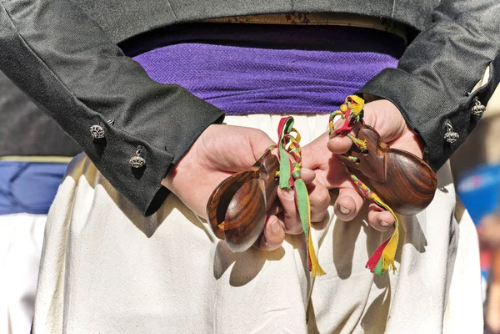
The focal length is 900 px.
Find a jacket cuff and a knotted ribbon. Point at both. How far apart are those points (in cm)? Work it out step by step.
Jacket cuff: pixel (150, 154), depth ≈ 79.4 cm
Knotted ribbon: pixel (350, 122), depth ≈ 78.0 cm
Gap across the image ≈ 17.6 cm
Depth gap = 79.4 - 78.0 = 1.4 cm
Total distance = sqrt(gap across the image^2 + depth gap^2) = sqrt(17.6^2 + 1.4^2) = 17.7 cm
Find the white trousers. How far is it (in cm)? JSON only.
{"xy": [251, 282], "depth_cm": 77.8}
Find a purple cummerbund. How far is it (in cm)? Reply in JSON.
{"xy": [267, 76], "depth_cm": 85.2}
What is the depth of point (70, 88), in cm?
80.5
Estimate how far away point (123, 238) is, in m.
0.824
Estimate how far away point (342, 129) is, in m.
0.777
